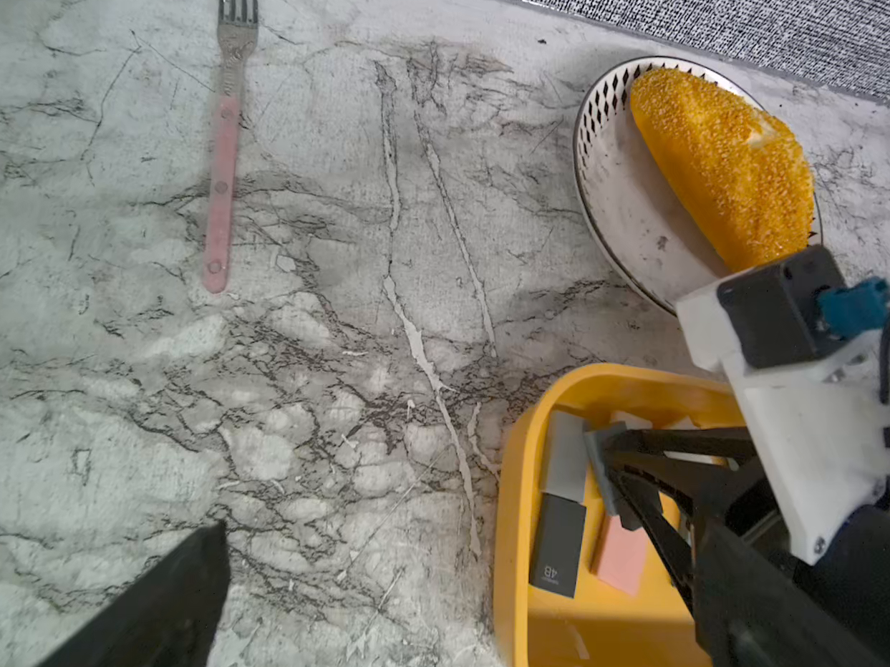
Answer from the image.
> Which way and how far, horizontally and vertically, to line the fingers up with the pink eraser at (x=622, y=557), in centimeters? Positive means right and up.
[9.5, -16.1]
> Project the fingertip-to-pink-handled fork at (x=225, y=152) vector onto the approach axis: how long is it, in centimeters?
22.1
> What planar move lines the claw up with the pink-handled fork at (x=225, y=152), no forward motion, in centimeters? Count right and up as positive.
[-13.2, 2.2]
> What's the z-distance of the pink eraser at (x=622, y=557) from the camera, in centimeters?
26.6
